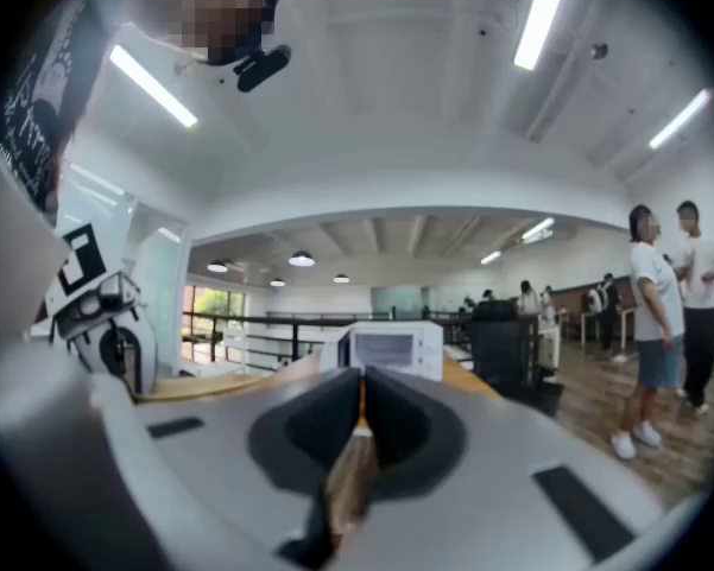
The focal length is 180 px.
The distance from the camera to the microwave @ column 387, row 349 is 0.812 m.
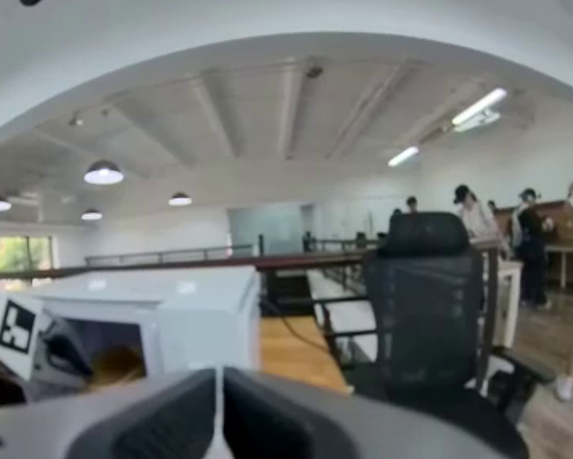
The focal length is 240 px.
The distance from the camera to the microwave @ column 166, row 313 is 0.214 m.
